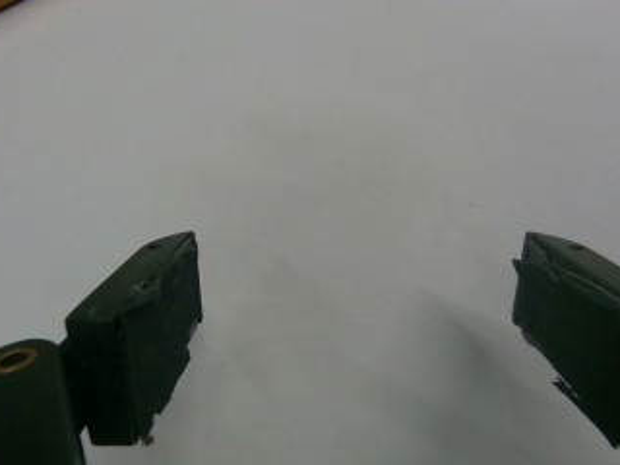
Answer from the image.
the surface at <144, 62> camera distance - 6.7 inches.
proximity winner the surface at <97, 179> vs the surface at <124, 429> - The surface at <124, 429>.
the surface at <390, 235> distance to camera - 5.1 inches.
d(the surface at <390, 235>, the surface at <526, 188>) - 2.0 inches.
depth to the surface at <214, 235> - 5.1 inches.
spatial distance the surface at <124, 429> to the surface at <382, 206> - 3.8 inches.
